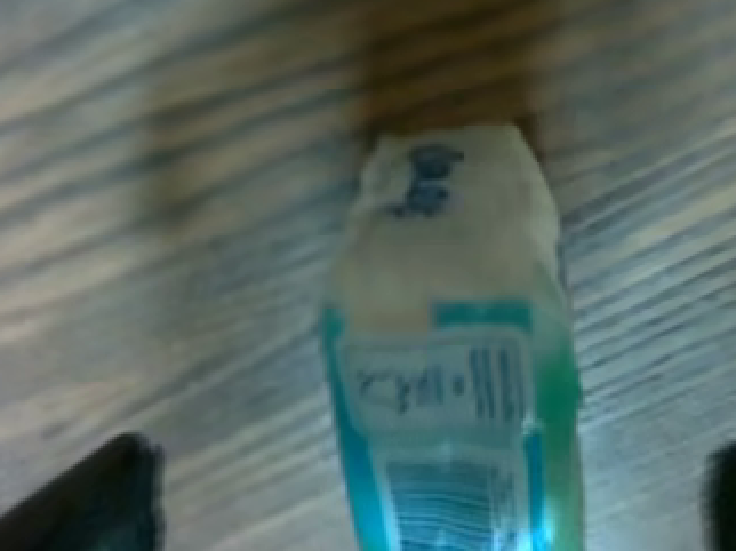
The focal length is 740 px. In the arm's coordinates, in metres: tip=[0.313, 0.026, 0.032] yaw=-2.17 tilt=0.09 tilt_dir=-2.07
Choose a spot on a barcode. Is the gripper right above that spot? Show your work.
Barcode: pixel (460, 538)
Where the gripper would land: (455, 477)
Gap right in the image: about 0.000 m
Gap up in the image: about 0.006 m (measured parallel to the ground, though from here the point appears below the landing spot)
Image right, in the arm's axes = (cos(yaw), sin(yaw)) = (cos(-2.17), sin(-2.17)) = (-0.564, -0.826)
Image up, in the arm's axes = (-sin(yaw), cos(yaw)) = (0.826, -0.564)
Move = gap right * image right + gap up * image up = 0.000 * (-0.564, -0.826) + 0.006 * (0.826, -0.564) = (0.005, -0.003) m
New position = tip + move = (0.313, 0.026) + (0.005, -0.003) = (0.318, 0.023) m
Distance to move = sqrt(0.005^2 + (-0.003)^2) = 0.006 m
Lined up (within 0.02 m)? 0.006 < 0.02, so yes
